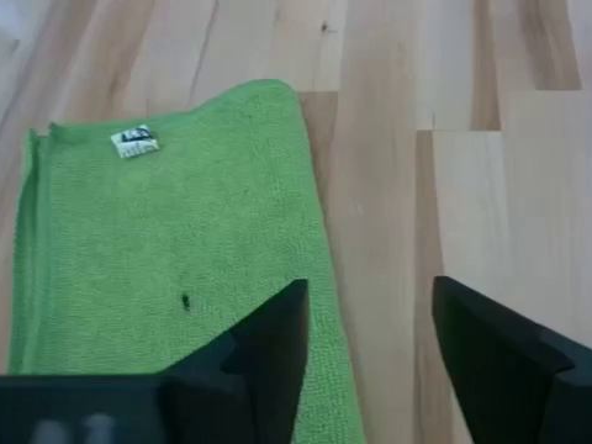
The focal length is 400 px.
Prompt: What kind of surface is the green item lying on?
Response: A light wooden surface

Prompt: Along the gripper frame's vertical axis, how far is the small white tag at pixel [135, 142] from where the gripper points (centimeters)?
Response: Up by 2.5 cm.

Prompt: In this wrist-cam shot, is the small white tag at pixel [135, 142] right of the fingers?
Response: No.

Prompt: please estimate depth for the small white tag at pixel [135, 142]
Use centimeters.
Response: 21.3 cm.

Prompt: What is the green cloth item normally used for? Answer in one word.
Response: Drying

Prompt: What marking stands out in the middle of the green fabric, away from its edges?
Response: A small dark spot

